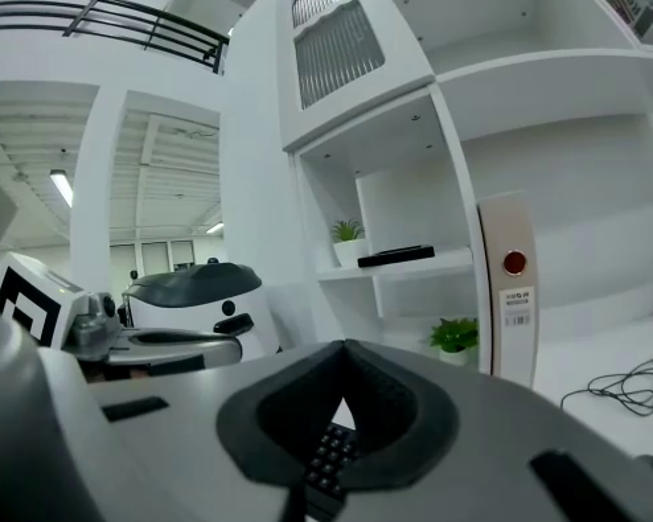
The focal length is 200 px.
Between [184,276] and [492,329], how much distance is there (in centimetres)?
83.0

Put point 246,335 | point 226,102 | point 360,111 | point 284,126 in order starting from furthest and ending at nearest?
point 226,102, point 246,335, point 284,126, point 360,111

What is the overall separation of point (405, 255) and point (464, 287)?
0.319 metres

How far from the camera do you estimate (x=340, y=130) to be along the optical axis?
29.8 centimetres

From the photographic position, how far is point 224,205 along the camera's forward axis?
4.436 ft

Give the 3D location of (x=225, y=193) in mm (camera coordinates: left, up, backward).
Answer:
(737, 473, -1324)

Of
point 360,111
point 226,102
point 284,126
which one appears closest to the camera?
point 360,111

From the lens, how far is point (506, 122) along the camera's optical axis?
10.54 inches

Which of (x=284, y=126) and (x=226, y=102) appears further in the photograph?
(x=226, y=102)

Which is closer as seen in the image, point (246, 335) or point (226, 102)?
point (246, 335)

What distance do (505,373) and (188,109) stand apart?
213.1cm

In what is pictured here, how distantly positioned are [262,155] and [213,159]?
182.8cm

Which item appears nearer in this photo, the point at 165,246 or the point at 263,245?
the point at 263,245

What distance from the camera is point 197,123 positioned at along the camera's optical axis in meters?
1.373

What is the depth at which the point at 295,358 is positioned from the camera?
0.090m

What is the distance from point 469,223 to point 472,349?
0.263 meters

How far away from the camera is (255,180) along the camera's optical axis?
105.1 centimetres

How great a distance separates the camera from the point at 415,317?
52.4cm

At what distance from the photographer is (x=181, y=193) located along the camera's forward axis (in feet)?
9.435

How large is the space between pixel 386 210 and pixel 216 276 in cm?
63.4

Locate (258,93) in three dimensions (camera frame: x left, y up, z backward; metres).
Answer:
(0.449, 1.033, -0.982)

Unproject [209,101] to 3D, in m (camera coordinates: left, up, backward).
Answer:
(0.996, 1.282, -1.238)

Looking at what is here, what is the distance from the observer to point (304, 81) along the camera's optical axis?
1.048 feet
